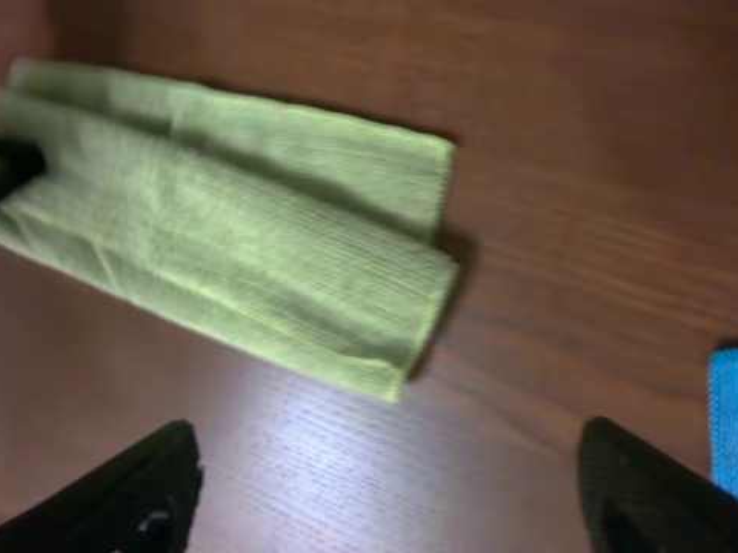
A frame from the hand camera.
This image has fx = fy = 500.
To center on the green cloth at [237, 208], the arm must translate left.
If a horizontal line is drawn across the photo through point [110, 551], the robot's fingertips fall above it.
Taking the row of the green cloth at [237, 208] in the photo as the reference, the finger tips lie below it.
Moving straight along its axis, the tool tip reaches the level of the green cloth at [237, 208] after 7.5 in.
